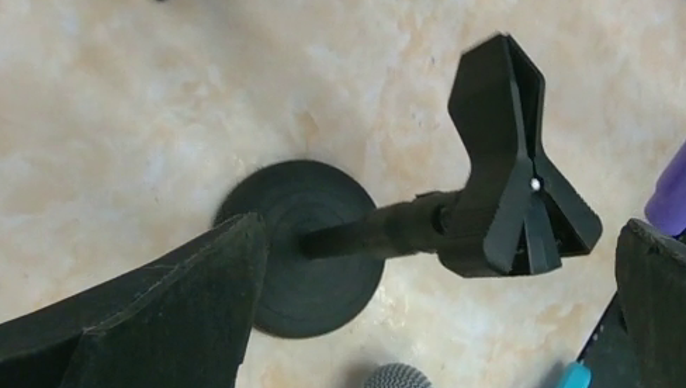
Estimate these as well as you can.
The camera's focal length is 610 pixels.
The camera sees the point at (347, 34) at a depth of 16.9 in.
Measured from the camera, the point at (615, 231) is 19.8 in away.
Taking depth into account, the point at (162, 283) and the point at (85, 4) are 12.2 in apart.
